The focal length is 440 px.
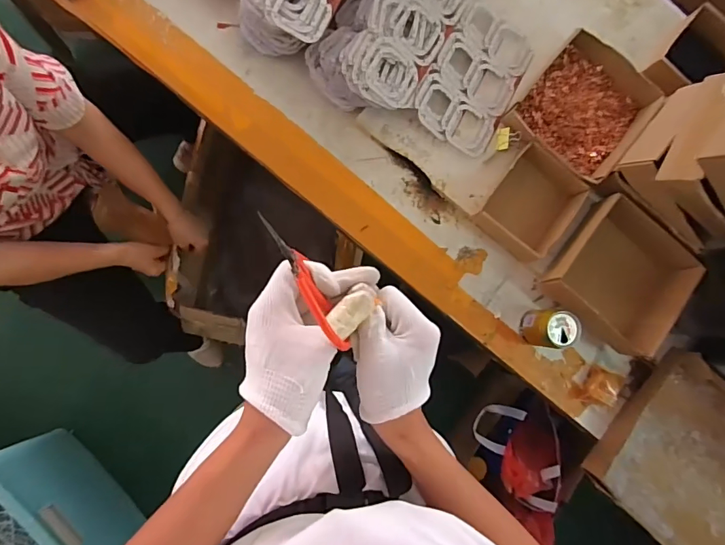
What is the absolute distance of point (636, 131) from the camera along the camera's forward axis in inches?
29.80

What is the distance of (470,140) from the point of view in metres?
0.777

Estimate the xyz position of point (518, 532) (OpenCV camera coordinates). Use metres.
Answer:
(0.135, 0.224, 0.384)

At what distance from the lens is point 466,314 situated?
774 millimetres

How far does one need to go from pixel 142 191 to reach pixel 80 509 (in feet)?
2.444

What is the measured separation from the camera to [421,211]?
0.781 meters

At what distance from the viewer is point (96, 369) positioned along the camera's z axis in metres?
1.257

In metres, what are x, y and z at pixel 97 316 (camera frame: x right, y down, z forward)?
(-0.537, 0.090, 0.903)

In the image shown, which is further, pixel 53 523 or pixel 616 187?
pixel 53 523

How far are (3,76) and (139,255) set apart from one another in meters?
0.354

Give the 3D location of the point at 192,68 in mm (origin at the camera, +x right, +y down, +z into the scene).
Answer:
(-288, -344, 752)

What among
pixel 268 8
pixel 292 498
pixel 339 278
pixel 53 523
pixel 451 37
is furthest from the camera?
pixel 53 523

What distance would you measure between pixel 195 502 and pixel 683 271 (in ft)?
2.620

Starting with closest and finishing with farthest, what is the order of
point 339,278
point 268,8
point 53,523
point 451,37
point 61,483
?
point 339,278 → point 268,8 → point 451,37 → point 53,523 → point 61,483

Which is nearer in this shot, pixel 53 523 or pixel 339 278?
pixel 339 278

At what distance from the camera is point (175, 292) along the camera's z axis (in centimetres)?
90.4

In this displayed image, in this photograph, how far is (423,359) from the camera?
358 mm

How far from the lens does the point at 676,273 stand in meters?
0.750

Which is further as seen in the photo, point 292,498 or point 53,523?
point 53,523

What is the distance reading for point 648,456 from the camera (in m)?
0.772

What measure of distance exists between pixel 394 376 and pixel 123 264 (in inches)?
27.93

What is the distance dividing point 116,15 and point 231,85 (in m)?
0.214

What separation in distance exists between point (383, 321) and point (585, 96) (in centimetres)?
66.7
